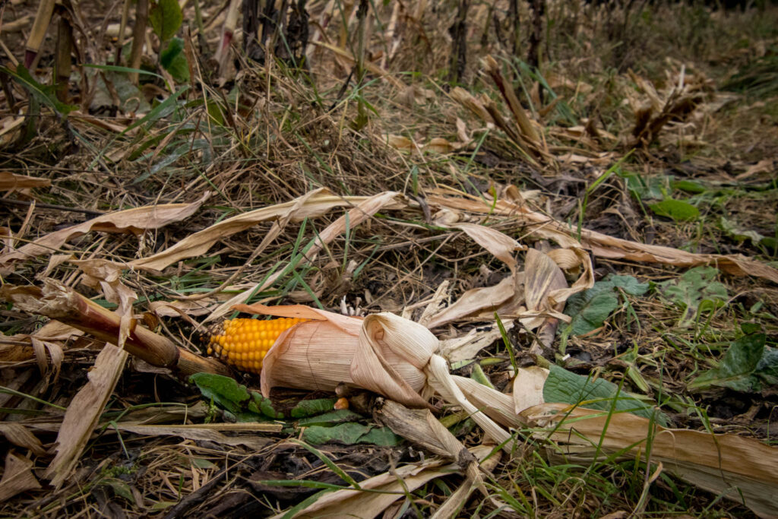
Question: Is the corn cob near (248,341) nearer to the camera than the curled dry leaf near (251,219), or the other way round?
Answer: corn cob

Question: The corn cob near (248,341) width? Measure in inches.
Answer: 1.6

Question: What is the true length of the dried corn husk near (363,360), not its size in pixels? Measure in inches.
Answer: 8.3

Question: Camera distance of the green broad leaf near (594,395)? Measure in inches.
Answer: 15.9

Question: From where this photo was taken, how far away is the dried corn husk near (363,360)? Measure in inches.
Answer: 15.4

